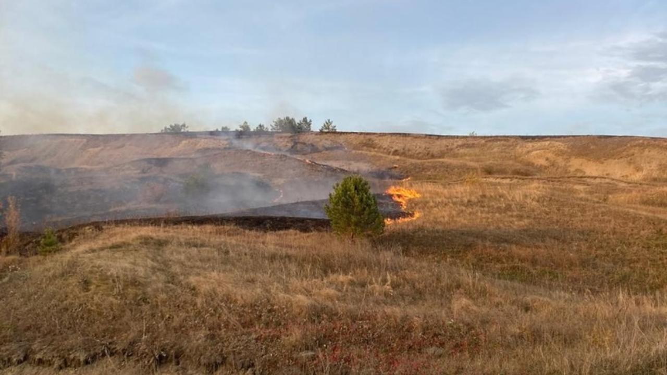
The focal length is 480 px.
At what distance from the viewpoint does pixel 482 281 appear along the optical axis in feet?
38.9

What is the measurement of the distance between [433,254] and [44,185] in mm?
29424

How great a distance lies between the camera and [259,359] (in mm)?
6449

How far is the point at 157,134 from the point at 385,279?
51.2 meters

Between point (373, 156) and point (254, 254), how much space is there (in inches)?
1672

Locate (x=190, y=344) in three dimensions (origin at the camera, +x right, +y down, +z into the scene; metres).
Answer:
(-2.07, 2.27, 6.95)

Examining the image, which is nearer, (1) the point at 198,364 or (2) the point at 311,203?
(1) the point at 198,364

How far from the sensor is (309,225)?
2020cm

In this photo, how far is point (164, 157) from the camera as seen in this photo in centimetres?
4612

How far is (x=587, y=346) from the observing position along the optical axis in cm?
625

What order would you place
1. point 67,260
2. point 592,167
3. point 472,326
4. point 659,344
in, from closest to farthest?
point 659,344, point 472,326, point 67,260, point 592,167

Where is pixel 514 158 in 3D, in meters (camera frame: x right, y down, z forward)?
(20.65, -3.36, 54.62)

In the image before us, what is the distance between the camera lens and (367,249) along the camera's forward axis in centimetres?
1538

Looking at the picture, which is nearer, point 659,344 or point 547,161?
point 659,344

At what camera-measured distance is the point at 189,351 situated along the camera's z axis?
6777 mm

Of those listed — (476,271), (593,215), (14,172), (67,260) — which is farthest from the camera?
(14,172)

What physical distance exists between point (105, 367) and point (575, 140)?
57548mm

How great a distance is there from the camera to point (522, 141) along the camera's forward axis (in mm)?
58594

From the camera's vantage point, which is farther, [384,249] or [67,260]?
[384,249]

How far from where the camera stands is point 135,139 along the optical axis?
54625 millimetres

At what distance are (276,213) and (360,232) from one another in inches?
332

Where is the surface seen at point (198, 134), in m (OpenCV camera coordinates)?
(-16.24, -6.35, 57.50)

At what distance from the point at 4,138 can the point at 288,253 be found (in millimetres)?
54480
